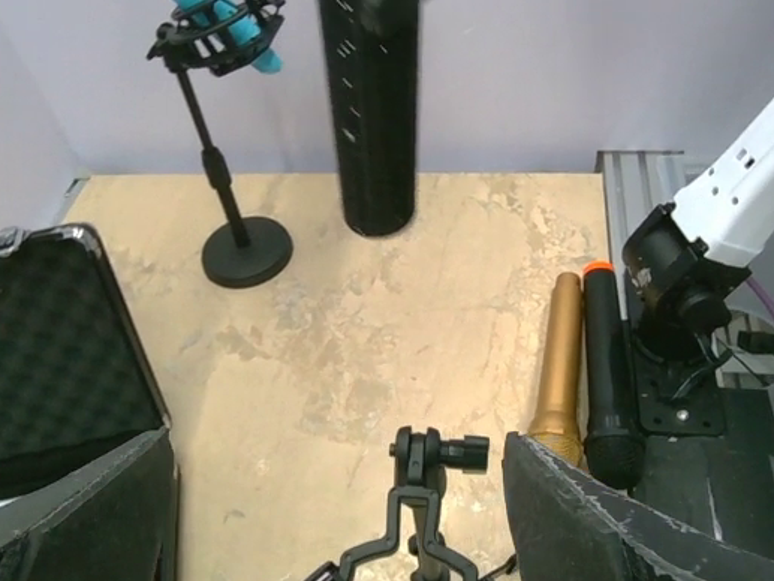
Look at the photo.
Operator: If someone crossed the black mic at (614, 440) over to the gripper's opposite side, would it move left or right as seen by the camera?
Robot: left
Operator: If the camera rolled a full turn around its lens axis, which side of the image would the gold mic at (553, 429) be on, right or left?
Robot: right
